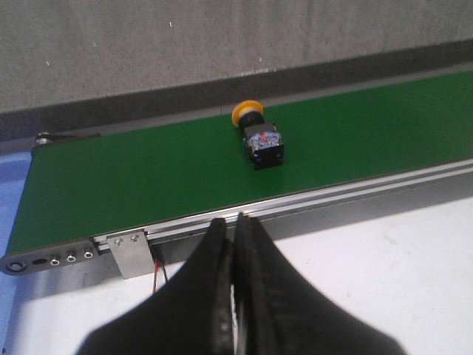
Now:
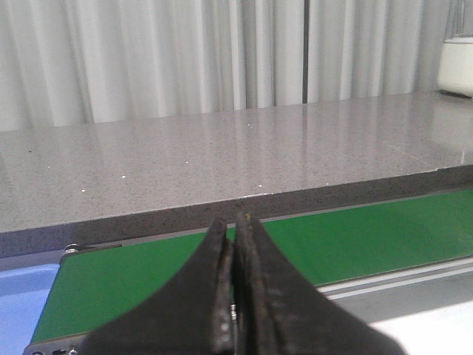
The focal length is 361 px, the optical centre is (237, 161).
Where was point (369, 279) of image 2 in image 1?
[382, 179]
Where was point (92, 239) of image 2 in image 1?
[66, 125]
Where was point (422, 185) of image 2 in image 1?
[451, 55]
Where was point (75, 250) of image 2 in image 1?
[47, 140]
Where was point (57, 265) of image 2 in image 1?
[32, 153]
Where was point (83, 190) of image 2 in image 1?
[48, 63]
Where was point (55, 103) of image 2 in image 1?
out of view
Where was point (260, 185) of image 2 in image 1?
[260, 58]
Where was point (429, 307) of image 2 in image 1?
[439, 199]
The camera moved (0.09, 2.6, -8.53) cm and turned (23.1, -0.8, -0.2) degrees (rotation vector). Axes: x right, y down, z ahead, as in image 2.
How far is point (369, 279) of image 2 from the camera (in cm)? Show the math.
In image 1: (382, 179)
Lens distortion: small
Without the rotation = (382, 179) rotated by (-23.1, 0.8, 0.2) degrees = (404, 338)
Disparity in y = 338 − 279 = 59 px
Pixels from centre = 338 − 161 = 177 px
Depth = (focal length × move down − pixels from centre × move ahead) / disparity = (361 × 2.6 − 177 × (-8.53)) / 59 = (938.6 − (-1509.81)) / 59 = 2448.41 / 59 = 41.5 cm
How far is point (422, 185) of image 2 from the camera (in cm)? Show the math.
In image 1: (451, 55)
Lens distortion: small
Without the rotation = (451, 55) rotated by (-23.1, 0.8, 0.2) degrees = (451, 204)
Disparity in x = 451 − 422 = 29 px
Pixels from centre = 451 − 237 = 214 px
Depth = (focal length × move right − pixels from centre × move ahead) / disparity = (361 × 0.09 − 214 × (-8.53)) / 29 = (32.49 − (-1825.42)) / 29 = 1857.91 / 29 = 64.1 cm
